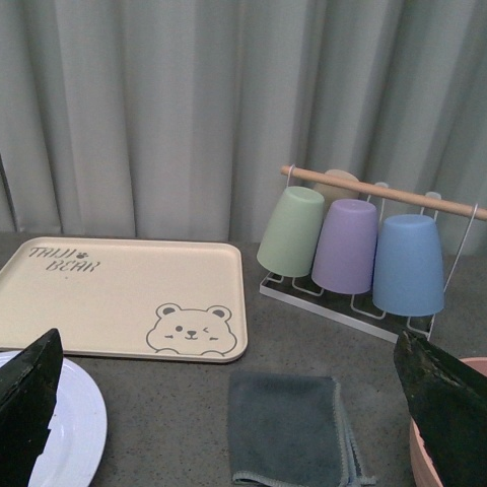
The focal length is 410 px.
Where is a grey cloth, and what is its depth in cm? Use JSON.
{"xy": [288, 428], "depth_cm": 40.0}
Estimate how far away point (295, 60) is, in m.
0.593
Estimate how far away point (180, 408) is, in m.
0.432
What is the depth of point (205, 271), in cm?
66.0
